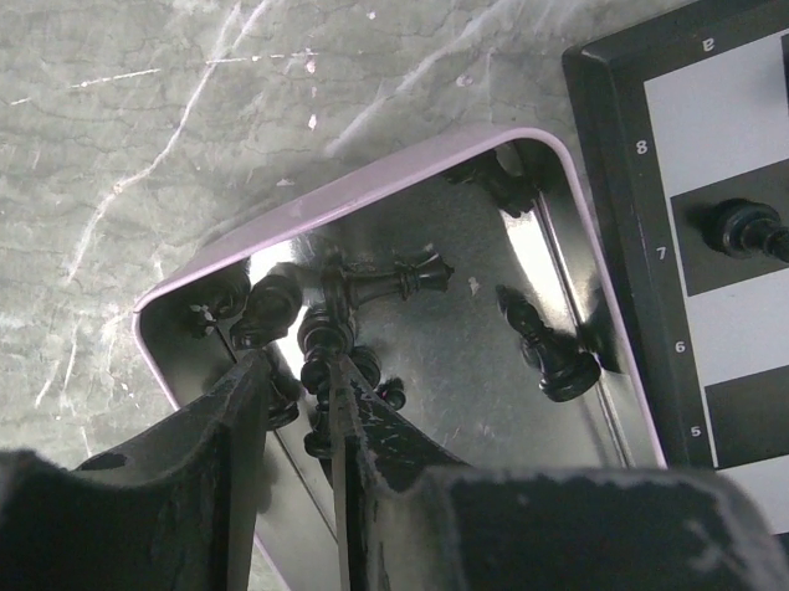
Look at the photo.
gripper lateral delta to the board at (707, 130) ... Right 0.110 m.
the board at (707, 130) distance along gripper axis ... 0.045 m.
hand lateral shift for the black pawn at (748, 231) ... Right 0.121 m.
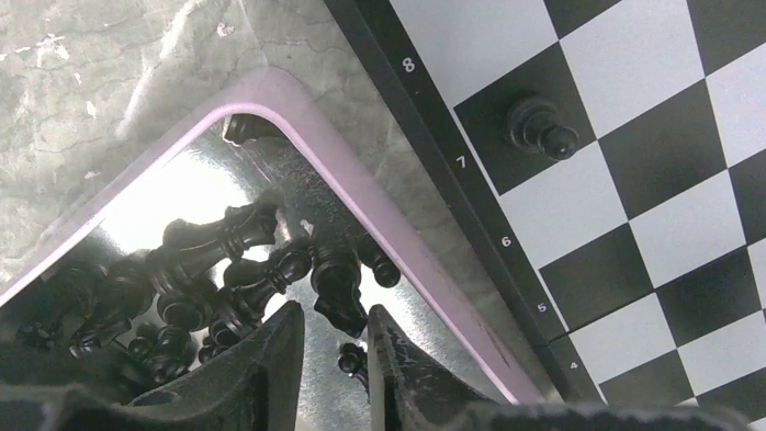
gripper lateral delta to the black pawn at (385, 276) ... Right 0.017 m.
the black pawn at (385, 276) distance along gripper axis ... 0.014 m.
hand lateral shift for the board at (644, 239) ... Right 0.101 m.
